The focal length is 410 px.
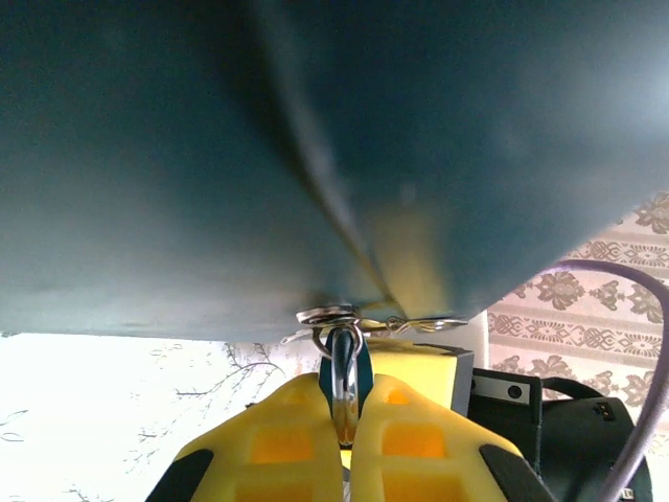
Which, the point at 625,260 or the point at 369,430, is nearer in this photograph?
the point at 369,430

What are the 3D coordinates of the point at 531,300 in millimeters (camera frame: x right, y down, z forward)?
(317, 80, 664)

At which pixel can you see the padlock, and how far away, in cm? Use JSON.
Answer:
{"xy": [355, 372], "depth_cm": 8.8}

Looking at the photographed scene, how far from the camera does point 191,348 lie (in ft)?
0.558

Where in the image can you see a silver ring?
(326, 315)

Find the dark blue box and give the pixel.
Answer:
(210, 157)

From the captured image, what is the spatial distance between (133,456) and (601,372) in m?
0.692

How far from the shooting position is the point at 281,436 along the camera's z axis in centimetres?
7.1

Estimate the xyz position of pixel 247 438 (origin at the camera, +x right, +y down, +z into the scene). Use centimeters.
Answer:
(-1.5, 3.1, 6.7)

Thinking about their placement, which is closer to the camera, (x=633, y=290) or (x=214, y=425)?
(x=214, y=425)

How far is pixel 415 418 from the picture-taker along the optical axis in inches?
2.85

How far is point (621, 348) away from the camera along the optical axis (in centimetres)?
62.6

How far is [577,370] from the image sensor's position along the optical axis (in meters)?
0.633

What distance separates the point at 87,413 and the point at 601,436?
0.778 ft

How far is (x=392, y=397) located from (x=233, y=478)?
0.115 feet

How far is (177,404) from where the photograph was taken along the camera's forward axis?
0.540ft

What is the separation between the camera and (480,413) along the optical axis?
0.184m

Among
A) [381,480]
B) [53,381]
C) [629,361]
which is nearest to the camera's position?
[381,480]

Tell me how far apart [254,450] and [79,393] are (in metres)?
0.079

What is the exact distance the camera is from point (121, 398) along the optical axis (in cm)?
13.3
